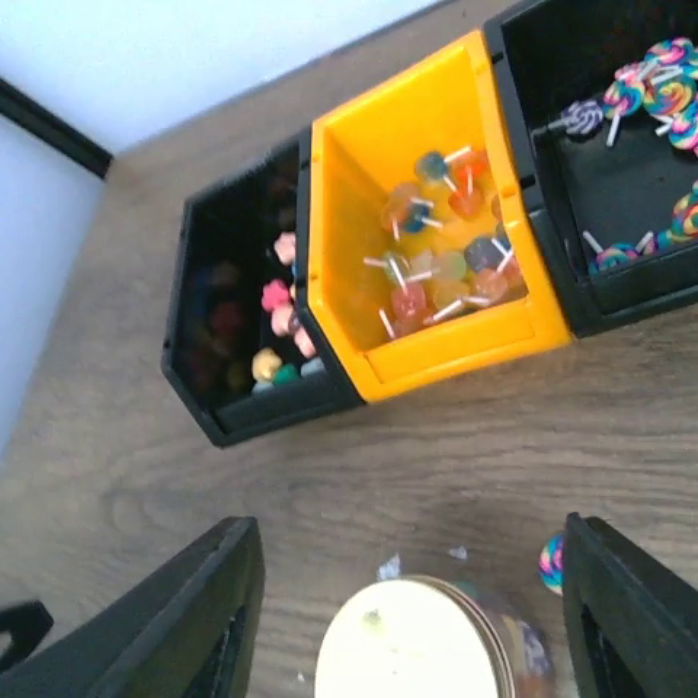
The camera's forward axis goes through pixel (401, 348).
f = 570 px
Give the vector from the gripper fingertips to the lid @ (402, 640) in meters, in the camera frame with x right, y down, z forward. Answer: (-0.001, 0.080, 0.126)
